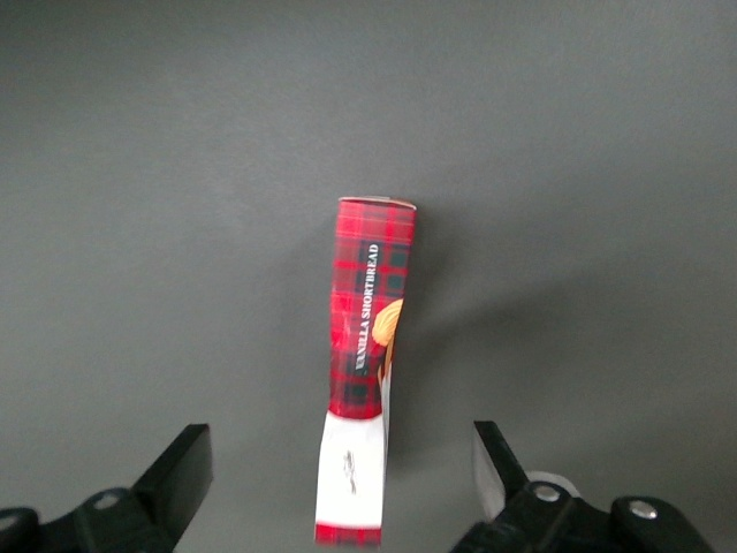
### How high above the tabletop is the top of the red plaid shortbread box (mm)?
about 105 mm

